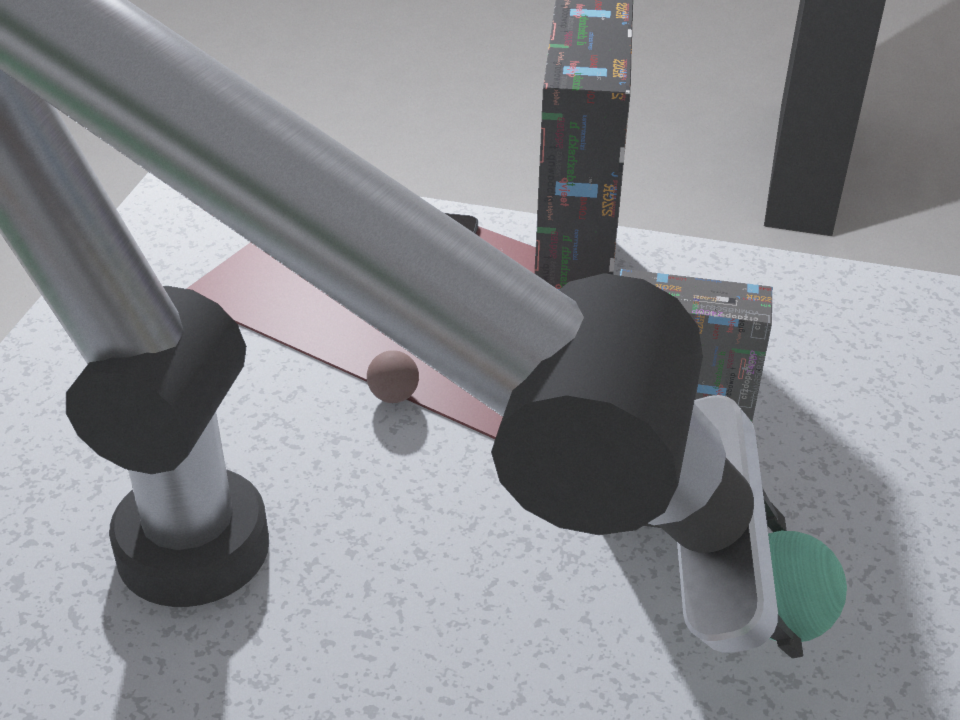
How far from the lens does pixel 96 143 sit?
8.731 ft

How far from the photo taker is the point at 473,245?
20.98 inches

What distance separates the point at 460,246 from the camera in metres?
0.530

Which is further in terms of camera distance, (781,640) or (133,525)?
(133,525)

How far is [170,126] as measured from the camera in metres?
0.537

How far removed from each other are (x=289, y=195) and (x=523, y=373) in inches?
4.88

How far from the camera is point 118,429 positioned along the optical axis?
720 millimetres

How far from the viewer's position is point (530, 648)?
2.581 ft

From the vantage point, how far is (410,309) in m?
0.525

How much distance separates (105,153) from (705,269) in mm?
1852

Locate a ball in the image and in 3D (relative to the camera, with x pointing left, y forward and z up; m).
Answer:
[392,376], at (0.065, 0.930, -0.012)

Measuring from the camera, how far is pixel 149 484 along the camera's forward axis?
765mm

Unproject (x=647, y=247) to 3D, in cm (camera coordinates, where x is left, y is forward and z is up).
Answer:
(-14.9, 112.3, 10.0)

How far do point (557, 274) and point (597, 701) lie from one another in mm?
337

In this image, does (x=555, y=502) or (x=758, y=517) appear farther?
(x=758, y=517)

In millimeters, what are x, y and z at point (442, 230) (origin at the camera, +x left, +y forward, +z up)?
(16, 532, 55)

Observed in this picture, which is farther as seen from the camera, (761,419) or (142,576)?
(761,419)

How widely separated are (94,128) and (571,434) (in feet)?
0.828
